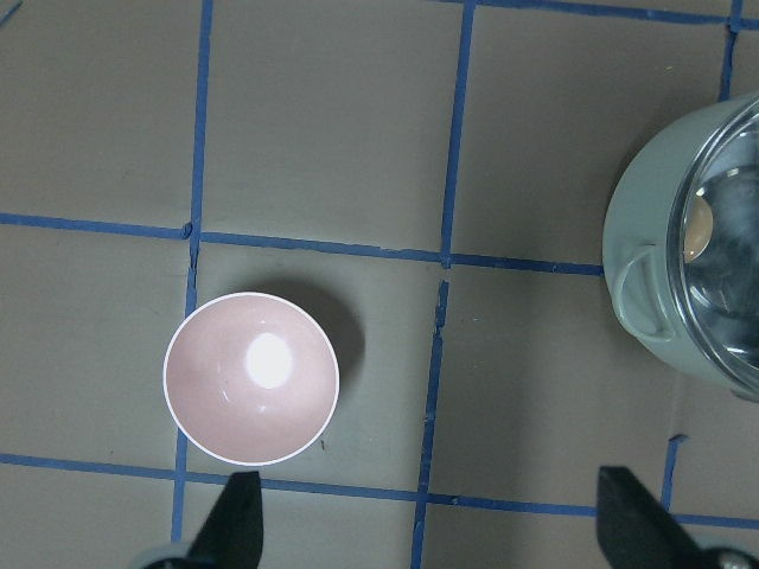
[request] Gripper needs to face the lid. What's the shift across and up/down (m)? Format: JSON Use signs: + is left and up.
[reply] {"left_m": -0.272, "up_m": 0.048}
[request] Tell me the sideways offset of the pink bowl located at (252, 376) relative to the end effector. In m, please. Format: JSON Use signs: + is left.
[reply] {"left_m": 0.140}
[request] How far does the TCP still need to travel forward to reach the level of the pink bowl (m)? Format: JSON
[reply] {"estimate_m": 0.359}
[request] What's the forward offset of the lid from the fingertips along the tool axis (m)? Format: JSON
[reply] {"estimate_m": 0.326}
